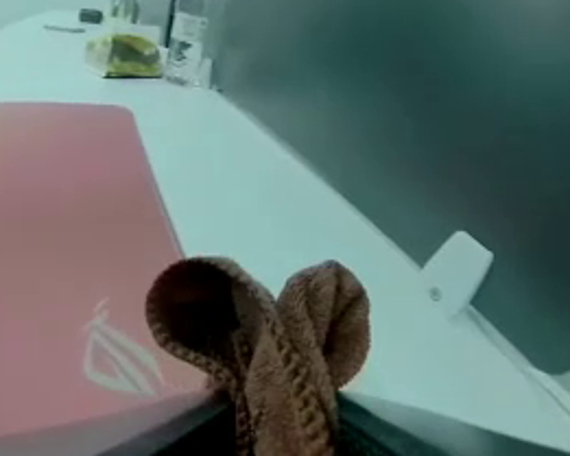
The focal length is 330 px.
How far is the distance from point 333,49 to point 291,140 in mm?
122

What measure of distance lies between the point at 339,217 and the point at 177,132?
8.71 inches

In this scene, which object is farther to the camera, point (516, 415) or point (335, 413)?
point (516, 415)

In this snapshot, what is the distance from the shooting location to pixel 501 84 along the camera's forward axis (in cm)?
17.9

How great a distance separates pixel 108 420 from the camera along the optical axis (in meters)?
0.111

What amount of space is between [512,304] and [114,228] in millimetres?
268

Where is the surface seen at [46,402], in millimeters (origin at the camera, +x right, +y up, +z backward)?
(-96, -71, -107)

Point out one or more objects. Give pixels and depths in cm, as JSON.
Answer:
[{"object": "dark divider panel", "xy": [505, 129], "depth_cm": 18.1}, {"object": "brown knitted cloth", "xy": [267, 367], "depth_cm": 9.4}]

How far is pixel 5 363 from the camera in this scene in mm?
112

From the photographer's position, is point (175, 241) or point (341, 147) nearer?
point (175, 241)

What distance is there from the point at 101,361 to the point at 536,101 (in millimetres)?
271

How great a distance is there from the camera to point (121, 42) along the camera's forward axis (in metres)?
0.515

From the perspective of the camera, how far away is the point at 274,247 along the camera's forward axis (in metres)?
0.238

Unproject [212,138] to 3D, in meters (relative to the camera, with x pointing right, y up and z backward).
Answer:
(-0.087, 0.108, -0.385)

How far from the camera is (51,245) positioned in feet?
0.578

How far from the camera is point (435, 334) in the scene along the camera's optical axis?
202 millimetres

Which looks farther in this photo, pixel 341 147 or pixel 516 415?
pixel 341 147

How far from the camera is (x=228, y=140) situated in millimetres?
392
